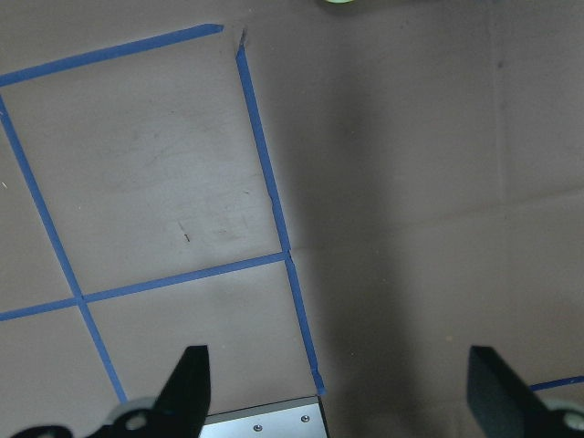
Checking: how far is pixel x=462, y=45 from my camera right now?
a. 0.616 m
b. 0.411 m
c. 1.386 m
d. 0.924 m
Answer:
b.
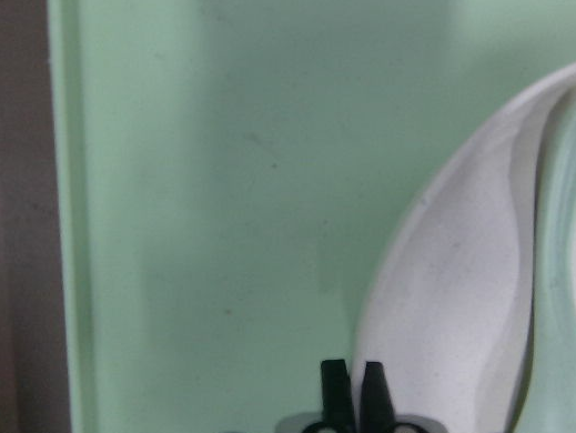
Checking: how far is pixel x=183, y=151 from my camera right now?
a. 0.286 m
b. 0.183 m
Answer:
b.
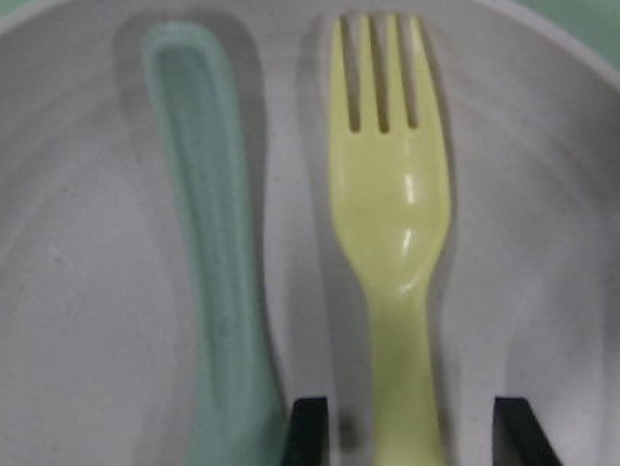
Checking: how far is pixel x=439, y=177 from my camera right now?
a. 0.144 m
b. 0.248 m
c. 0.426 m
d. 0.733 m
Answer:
a.
